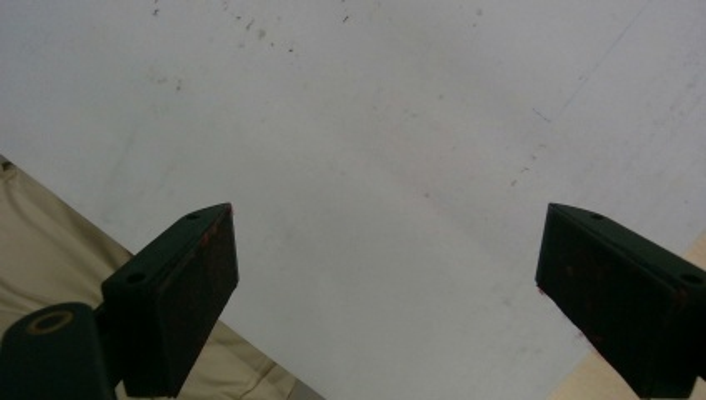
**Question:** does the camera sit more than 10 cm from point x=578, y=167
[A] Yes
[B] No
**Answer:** [A]

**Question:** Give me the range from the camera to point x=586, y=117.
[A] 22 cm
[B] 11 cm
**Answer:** [A]

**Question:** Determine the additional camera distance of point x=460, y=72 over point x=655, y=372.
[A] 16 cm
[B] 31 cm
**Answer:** [A]

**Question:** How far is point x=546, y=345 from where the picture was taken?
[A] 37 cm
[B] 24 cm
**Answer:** [B]

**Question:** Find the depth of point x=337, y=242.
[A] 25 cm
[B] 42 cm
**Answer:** [A]

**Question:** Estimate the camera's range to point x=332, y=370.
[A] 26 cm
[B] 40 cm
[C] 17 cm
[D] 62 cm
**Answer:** [A]

